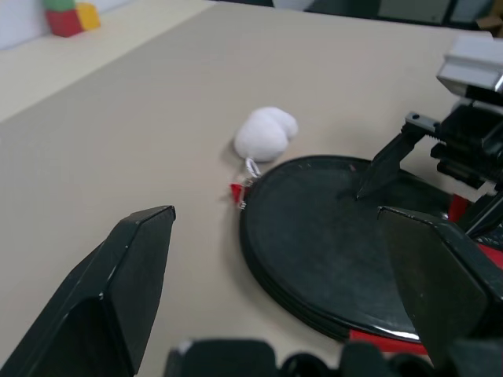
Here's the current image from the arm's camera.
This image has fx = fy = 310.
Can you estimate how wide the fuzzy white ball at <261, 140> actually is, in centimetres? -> 4.6 cm
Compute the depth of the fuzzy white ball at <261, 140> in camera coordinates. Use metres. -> 0.295 m
